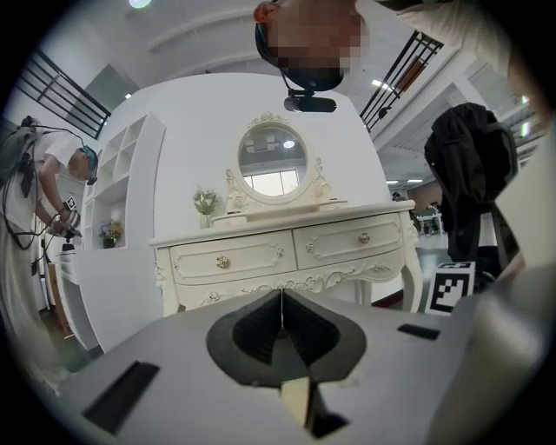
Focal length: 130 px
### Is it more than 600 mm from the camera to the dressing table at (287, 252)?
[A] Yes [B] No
B

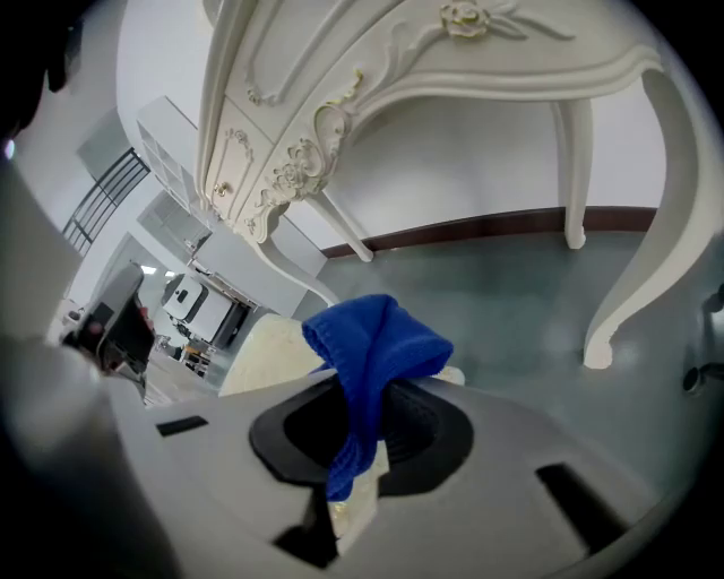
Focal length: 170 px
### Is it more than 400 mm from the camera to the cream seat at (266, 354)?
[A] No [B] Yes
A

